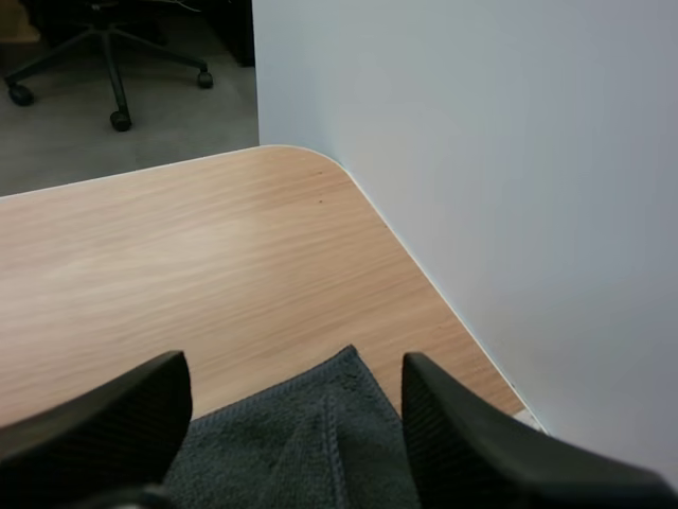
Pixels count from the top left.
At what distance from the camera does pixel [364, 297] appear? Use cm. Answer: 20.7
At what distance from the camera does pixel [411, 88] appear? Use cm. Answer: 18.7
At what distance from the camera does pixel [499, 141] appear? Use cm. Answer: 15.2
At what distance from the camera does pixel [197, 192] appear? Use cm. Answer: 23.8
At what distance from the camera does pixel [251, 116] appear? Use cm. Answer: 146.8
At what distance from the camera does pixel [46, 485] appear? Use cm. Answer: 6.4
